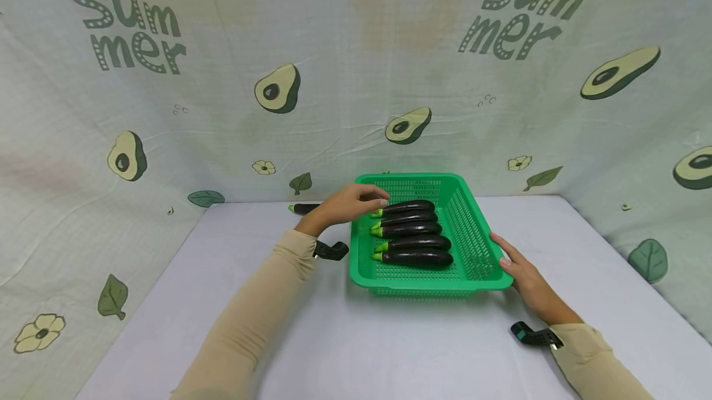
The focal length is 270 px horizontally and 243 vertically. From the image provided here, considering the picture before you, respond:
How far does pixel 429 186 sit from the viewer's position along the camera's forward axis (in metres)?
0.707

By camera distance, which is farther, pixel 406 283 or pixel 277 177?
pixel 277 177

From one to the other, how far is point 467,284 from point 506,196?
469 mm

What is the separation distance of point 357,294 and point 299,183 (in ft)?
1.156

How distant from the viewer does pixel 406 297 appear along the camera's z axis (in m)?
0.508

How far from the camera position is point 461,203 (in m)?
0.617

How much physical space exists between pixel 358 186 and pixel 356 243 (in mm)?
122

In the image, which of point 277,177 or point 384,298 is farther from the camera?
point 277,177

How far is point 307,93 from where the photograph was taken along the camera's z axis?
509 mm

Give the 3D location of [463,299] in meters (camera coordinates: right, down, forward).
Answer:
(0.204, 0.210, 0.513)

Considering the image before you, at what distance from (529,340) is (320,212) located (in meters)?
0.402

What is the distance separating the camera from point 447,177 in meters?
0.660

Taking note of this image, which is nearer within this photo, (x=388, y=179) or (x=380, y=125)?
(x=380, y=125)

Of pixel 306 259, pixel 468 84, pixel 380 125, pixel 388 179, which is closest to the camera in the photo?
pixel 306 259

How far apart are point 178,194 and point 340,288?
1.578 ft

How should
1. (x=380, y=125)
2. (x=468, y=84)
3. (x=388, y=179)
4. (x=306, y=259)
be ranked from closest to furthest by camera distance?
(x=306, y=259), (x=468, y=84), (x=380, y=125), (x=388, y=179)

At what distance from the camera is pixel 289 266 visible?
389mm

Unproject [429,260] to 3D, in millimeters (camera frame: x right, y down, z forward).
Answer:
(155, 143, 571)

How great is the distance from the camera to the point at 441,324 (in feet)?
1.570

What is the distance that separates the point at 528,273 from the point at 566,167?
40.0 cm

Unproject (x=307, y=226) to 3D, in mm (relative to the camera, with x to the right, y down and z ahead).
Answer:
(-79, 48, 431)

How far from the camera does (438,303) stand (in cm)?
50.7

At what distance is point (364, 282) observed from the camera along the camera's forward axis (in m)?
0.448
